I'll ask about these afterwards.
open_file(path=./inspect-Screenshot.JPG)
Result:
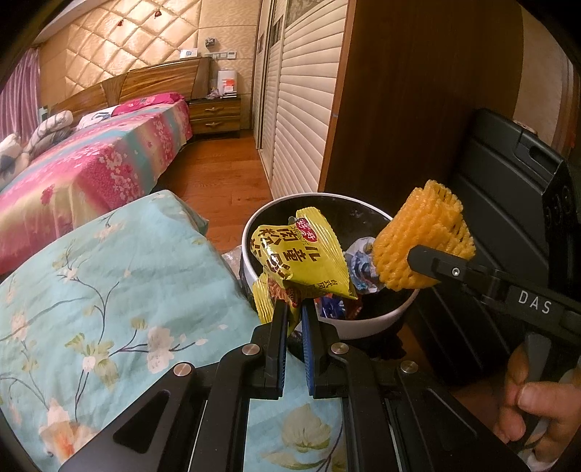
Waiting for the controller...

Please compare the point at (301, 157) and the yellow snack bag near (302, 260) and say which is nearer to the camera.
The yellow snack bag near (302, 260) is closest.

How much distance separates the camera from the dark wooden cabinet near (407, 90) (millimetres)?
The camera is 271 millimetres from the dark wooden cabinet near (407, 90).

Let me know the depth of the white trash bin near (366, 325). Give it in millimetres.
Looks like 167 millimetres.

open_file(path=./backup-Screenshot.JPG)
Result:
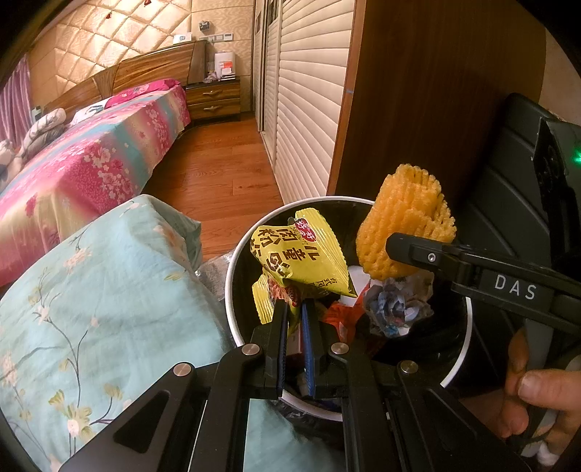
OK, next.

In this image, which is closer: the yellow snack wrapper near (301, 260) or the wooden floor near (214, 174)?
The yellow snack wrapper is nearer the lens.

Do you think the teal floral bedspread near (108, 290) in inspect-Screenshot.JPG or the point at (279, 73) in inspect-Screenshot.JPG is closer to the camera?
The teal floral bedspread near (108, 290) in inspect-Screenshot.JPG, it seems.

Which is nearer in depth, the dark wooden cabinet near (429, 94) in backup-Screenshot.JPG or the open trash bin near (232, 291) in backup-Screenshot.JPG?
It's the open trash bin.

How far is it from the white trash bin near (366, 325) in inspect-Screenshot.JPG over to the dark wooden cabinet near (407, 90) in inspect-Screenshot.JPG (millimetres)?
361 millimetres or so.

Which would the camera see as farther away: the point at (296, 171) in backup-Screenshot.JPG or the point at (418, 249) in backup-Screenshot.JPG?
The point at (296, 171) in backup-Screenshot.JPG is further.

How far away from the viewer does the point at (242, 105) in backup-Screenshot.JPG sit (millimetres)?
1377 millimetres, roughly.

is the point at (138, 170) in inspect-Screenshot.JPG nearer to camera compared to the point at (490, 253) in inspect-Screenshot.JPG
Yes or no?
no

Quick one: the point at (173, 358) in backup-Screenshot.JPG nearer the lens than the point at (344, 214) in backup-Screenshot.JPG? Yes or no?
yes

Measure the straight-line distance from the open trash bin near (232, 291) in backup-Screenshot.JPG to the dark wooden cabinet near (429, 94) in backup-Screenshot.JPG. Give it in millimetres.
Just about 323 millimetres.

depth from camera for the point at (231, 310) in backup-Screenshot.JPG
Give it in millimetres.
Around 140 millimetres.

